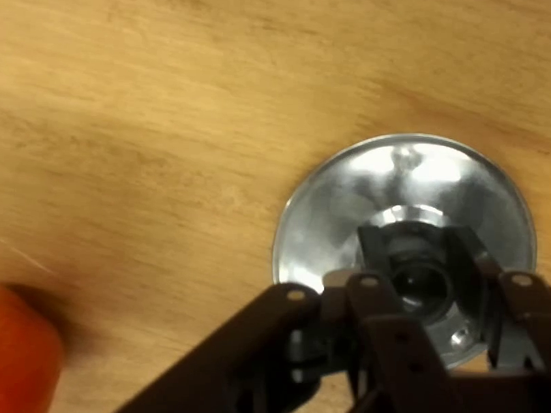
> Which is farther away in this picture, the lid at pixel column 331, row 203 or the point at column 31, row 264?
point at column 31, row 264
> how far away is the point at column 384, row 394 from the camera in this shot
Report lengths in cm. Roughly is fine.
8
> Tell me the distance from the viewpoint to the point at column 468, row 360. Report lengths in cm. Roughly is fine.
19
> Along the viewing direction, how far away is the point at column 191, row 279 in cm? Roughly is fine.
20
